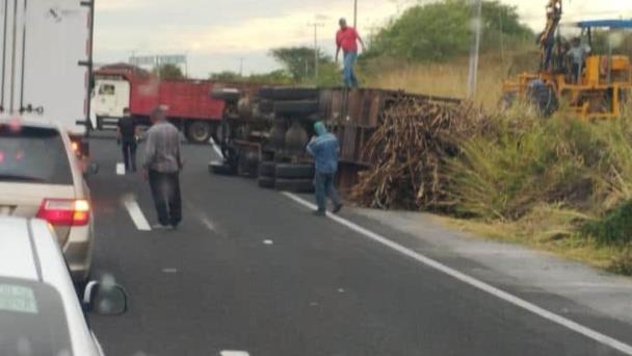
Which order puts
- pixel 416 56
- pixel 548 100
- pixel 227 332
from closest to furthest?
pixel 227 332 → pixel 548 100 → pixel 416 56

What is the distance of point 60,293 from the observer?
4613mm

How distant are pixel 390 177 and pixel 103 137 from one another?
28982mm

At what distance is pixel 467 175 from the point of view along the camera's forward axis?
24156mm

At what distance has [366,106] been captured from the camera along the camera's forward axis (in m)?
26.2

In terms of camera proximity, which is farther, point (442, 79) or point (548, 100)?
point (442, 79)

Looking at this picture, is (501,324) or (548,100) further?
(548,100)

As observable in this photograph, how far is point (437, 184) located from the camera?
24.7 meters

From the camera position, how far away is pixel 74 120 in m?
21.4

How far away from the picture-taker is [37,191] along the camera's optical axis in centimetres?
1140

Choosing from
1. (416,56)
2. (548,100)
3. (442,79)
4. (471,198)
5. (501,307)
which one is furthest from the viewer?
(416,56)

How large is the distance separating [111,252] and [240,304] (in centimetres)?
389

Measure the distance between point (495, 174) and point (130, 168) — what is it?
1131cm

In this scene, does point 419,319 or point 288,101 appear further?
point 288,101

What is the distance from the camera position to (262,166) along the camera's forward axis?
28.7 m

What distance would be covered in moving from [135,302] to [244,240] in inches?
226

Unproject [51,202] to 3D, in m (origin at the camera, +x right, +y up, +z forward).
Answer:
(-2.16, -0.20, 11.41)

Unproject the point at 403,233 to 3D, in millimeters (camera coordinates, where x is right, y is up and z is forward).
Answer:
(1308, -828, 20828)

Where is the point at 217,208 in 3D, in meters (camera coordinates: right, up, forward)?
(-1.65, -0.52, 23.52)

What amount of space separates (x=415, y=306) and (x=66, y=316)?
9.04m

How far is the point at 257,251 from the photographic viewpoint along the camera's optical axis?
1742cm

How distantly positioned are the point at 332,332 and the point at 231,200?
13.9m

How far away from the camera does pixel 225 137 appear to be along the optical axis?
3275 cm
